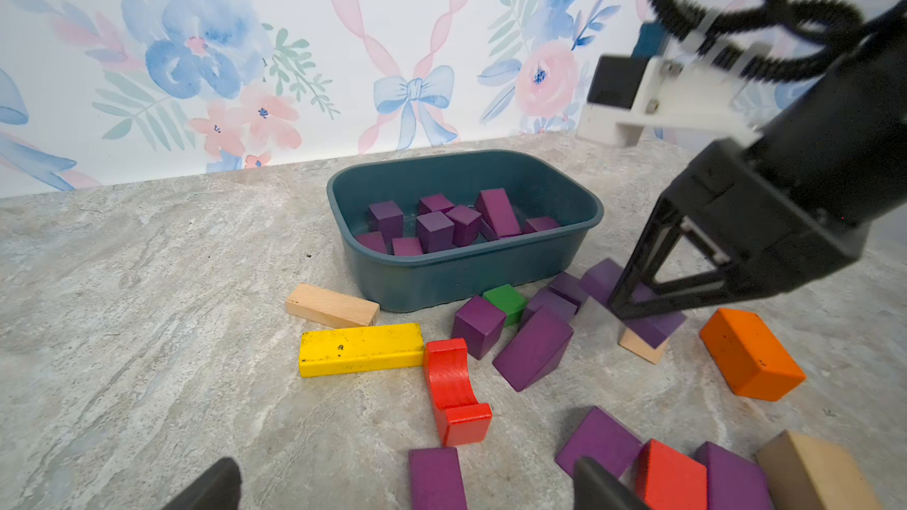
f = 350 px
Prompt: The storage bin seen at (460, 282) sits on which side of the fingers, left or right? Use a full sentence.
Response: To grasp the storage bin seen at (460, 282), the jaws have to slide right.

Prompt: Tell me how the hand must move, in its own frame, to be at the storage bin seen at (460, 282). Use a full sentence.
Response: In the end effector's own frame, reaching the storage bin seen at (460, 282) takes a move of 4.3 cm right, 4.7 cm down and 18.9 cm forward.

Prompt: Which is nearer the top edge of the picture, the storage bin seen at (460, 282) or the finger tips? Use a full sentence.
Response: The storage bin seen at (460, 282) is nearer the top of the picture than the finger tips.

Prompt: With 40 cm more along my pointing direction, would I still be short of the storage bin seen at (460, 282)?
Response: No.

